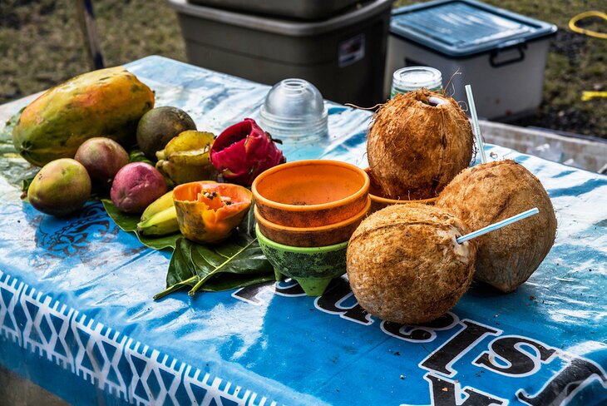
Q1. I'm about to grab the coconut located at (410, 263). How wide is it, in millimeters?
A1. Approx. 143 millimeters

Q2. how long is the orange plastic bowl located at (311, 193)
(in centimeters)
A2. Approx. 14.5 centimeters

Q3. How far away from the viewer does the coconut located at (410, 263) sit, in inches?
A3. Approx. 44.8 inches

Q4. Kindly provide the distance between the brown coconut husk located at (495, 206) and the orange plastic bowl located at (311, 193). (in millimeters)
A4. Approx. 253 millimeters

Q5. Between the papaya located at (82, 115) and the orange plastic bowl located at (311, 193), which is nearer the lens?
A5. The orange plastic bowl

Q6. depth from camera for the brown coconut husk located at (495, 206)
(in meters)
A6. Approx. 1.197 meters

